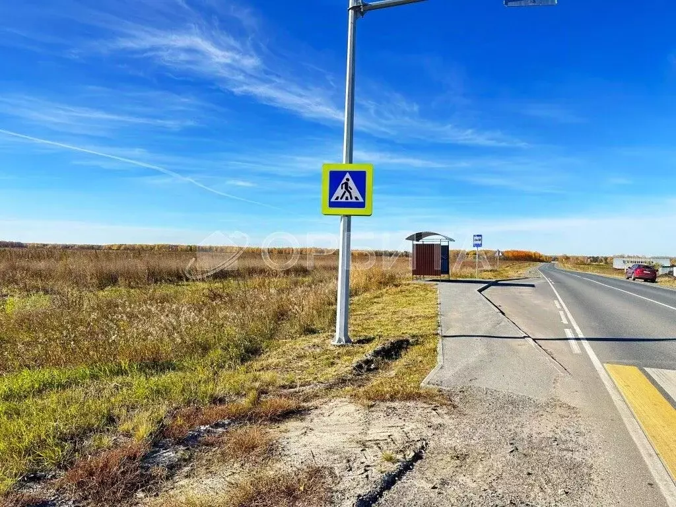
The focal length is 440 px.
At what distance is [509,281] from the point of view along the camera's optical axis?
2794cm

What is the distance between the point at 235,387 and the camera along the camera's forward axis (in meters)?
5.20

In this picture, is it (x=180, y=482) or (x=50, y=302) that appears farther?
(x=50, y=302)

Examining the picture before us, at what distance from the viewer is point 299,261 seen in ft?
100

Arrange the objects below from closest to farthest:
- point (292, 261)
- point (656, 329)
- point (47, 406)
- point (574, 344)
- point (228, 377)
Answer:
1. point (47, 406)
2. point (228, 377)
3. point (574, 344)
4. point (656, 329)
5. point (292, 261)

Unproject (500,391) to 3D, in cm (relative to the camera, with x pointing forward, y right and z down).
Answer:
(522, 193, 164)

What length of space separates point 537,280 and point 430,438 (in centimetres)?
3107

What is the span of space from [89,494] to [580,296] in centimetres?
1988

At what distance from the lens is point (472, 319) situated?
10422 mm

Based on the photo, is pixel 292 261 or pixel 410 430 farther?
pixel 292 261

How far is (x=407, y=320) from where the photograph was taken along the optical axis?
1016cm

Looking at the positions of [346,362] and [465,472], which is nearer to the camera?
[465,472]

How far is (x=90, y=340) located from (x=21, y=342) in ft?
4.10

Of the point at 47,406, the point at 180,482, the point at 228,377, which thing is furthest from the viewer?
the point at 228,377

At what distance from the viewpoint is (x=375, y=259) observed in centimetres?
3247

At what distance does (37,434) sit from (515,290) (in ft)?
68.1

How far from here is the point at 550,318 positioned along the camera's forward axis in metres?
11.7

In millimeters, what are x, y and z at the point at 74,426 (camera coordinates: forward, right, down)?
(3947, -2370, 1557)

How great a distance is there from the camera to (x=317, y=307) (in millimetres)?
10602

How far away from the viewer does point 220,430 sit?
4020 millimetres

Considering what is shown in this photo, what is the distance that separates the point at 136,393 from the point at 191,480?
7.48 feet

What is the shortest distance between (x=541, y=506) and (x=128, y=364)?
222 inches

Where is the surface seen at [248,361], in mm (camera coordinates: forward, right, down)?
(6828, -1391, 1678)
